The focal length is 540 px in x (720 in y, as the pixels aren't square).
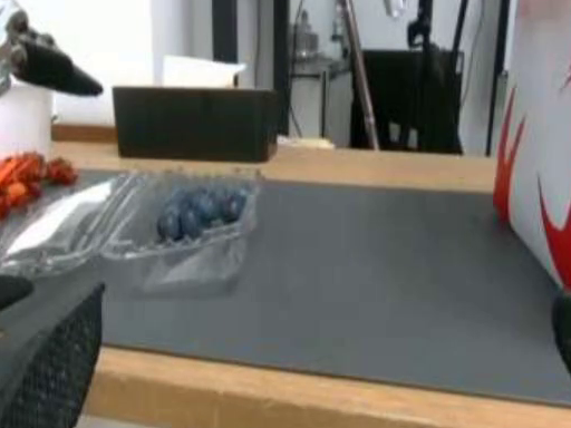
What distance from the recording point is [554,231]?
0.358 metres

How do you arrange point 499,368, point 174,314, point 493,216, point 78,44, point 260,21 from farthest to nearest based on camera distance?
point 260,21 → point 78,44 → point 493,216 → point 174,314 → point 499,368

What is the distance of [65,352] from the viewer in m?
0.097

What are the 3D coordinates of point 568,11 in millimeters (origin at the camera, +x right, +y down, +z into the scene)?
(178, -95, 348)

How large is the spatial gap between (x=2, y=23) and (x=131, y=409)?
151mm

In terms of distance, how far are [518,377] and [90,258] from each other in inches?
11.32

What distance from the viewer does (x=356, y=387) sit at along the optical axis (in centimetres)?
26.1

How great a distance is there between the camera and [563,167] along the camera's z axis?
1.140 ft

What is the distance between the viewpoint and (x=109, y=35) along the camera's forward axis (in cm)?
93.8

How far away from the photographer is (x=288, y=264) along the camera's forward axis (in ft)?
1.351

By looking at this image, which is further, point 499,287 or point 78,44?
point 78,44

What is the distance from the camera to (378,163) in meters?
0.789

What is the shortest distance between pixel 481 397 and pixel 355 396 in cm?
6.0

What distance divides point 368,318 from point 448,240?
16.9 centimetres

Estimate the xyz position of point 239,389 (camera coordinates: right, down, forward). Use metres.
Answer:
(-0.022, 0.065, 0.258)

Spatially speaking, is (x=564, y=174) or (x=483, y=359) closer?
(x=483, y=359)

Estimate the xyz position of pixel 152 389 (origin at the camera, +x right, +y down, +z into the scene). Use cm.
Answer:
(-6.7, 6.7, 26.7)

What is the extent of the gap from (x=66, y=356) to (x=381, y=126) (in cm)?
279.4

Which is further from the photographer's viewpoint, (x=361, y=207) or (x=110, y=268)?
(x=361, y=207)

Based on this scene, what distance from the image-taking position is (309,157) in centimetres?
81.4

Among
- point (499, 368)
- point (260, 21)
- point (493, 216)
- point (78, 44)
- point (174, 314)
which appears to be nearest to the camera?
point (499, 368)

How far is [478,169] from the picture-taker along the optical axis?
0.760 meters

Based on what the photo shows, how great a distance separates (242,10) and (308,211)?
2.466 feet
